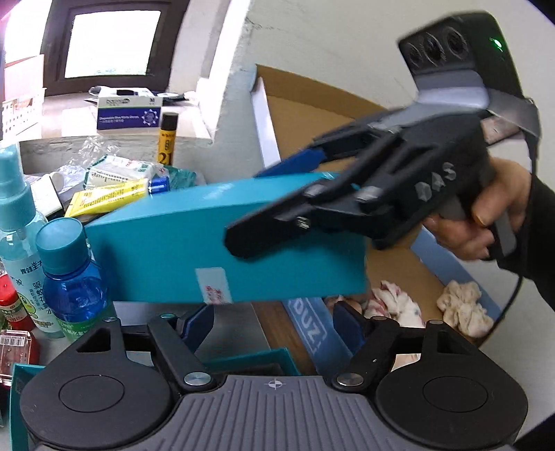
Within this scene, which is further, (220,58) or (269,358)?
(220,58)

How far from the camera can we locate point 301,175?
18.5 centimetres

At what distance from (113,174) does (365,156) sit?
299 mm

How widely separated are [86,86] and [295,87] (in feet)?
3.657

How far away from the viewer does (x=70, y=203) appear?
221mm

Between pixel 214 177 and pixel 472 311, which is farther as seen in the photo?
pixel 214 177

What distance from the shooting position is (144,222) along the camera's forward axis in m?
0.122

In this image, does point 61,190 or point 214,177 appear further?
point 214,177

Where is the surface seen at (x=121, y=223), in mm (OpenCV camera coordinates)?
(-83, -10, 123)

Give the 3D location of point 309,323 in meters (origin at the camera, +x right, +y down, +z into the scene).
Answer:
(0.031, 0.074, 0.226)

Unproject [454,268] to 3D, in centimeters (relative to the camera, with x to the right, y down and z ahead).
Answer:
(31.6, 4.7, 38.1)

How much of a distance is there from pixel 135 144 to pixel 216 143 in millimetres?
145

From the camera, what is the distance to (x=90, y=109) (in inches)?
19.27

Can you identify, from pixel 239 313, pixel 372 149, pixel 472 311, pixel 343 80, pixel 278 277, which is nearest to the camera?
pixel 372 149

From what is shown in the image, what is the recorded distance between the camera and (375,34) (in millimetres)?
365

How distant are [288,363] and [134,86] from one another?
1294mm

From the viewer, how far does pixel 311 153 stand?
0.188 meters

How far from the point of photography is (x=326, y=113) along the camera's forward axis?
0.438 m

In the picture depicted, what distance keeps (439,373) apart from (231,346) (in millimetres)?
161

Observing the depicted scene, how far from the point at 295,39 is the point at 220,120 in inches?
7.75

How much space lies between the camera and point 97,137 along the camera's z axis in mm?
339

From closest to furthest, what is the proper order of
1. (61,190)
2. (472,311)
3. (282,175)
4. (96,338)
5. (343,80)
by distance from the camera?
(96,338) < (282,175) < (61,190) < (472,311) < (343,80)

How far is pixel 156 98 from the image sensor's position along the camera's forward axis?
39.0cm
